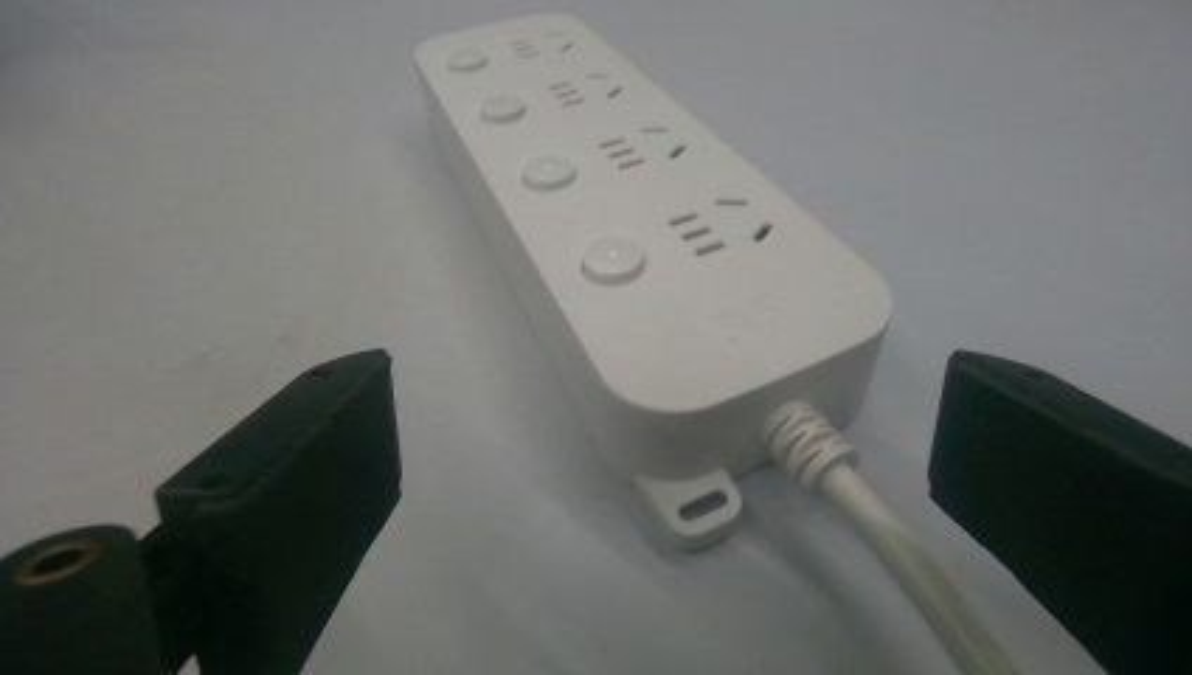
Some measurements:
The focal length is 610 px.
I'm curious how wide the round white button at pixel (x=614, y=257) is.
14 mm

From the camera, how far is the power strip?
131 mm

